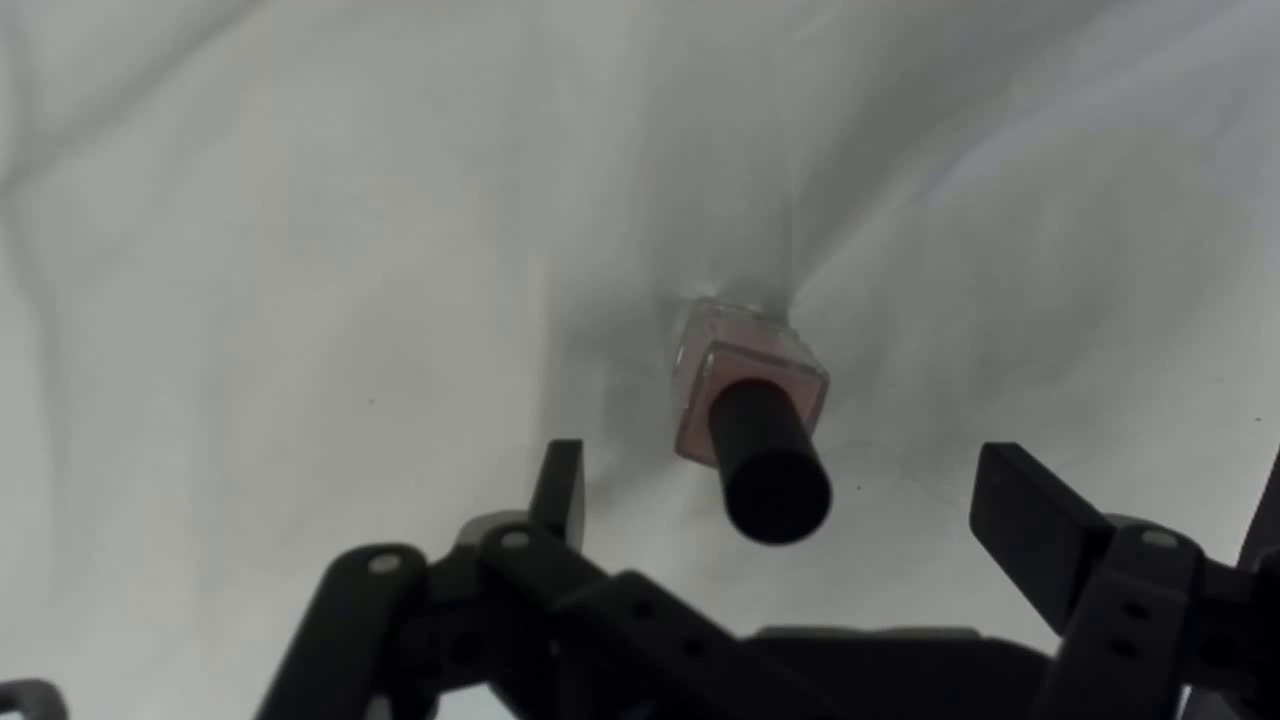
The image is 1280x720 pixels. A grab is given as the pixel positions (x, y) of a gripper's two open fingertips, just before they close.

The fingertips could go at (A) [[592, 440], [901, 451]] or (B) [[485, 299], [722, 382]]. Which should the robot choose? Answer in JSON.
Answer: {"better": "A", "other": "finger_hits_object"}

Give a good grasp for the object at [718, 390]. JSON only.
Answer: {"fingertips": [[663, 470], [849, 395]]}

